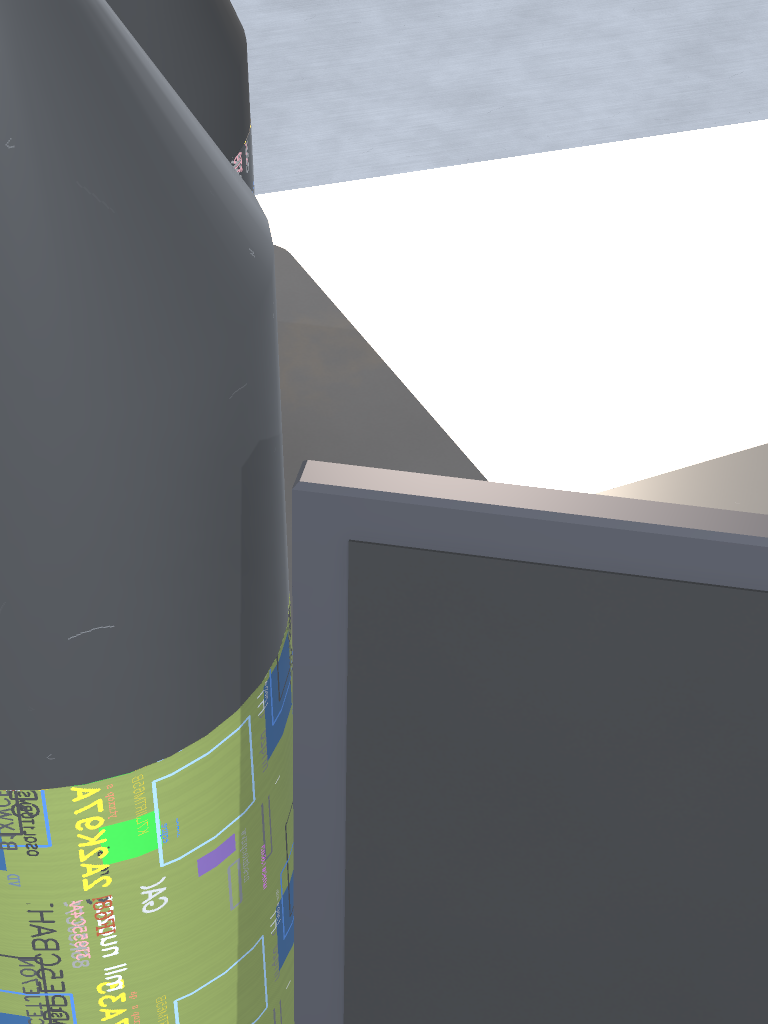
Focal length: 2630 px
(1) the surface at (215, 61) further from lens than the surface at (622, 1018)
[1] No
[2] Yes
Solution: [2]
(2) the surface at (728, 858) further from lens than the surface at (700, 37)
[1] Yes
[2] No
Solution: [2]
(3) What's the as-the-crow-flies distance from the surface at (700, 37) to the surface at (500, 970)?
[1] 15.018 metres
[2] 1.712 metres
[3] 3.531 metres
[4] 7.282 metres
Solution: [2]
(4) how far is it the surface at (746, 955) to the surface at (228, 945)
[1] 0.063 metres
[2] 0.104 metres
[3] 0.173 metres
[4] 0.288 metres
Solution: [2]
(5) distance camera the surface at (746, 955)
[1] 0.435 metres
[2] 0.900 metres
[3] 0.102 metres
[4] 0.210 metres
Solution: [1]
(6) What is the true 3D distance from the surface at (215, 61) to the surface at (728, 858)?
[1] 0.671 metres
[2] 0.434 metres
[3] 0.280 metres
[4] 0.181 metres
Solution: [3]
